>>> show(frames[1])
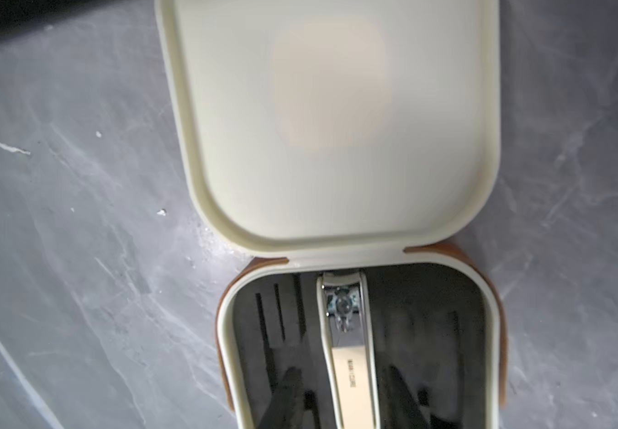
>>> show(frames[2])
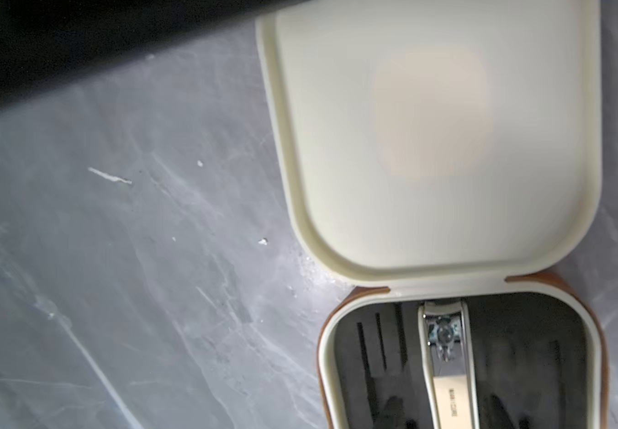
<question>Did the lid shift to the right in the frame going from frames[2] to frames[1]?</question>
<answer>No</answer>
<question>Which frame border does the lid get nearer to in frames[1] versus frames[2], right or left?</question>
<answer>Left</answer>
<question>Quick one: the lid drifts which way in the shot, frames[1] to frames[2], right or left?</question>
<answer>Right</answer>
